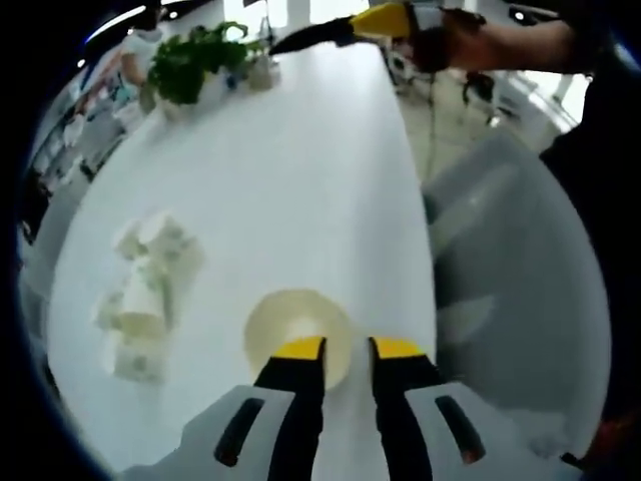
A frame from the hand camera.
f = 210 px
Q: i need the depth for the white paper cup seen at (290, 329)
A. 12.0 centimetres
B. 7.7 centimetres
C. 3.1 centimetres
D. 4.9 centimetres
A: A. 12.0 centimetres
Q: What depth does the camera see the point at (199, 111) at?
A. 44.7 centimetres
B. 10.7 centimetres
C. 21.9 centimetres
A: A. 44.7 centimetres
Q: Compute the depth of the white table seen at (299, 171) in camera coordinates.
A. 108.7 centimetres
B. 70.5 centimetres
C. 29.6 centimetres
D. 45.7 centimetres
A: C. 29.6 centimetres
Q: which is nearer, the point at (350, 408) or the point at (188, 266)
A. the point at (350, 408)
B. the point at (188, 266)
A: A. the point at (350, 408)
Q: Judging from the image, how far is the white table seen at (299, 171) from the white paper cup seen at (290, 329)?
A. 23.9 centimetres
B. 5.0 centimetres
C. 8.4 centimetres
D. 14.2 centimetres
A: A. 23.9 centimetres
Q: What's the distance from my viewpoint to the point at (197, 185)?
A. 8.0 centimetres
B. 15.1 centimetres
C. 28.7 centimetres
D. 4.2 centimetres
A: C. 28.7 centimetres
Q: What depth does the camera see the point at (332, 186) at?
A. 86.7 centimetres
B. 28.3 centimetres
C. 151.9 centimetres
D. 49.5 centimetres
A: B. 28.3 centimetres
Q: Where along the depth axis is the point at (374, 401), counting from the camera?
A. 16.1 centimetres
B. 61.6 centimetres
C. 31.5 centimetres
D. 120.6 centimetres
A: A. 16.1 centimetres
